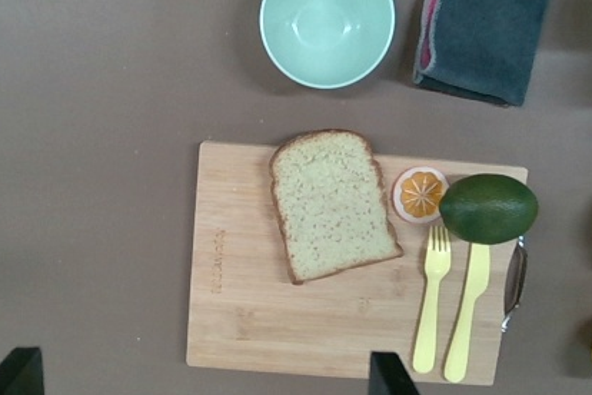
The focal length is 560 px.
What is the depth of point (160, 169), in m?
0.567
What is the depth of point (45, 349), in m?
0.594
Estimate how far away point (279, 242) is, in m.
0.566
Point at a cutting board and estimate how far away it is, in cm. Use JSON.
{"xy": [252, 321], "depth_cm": 57.8}
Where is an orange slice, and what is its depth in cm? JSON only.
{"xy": [421, 188], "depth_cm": 55.0}
